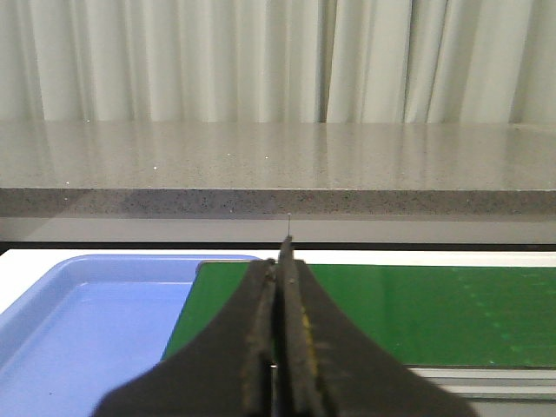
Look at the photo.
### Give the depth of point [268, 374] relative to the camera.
8.0 cm

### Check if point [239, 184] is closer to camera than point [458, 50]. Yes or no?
yes

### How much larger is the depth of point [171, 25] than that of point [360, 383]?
102.8 cm

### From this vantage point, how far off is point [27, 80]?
112.9 cm

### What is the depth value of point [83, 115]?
117.7 cm

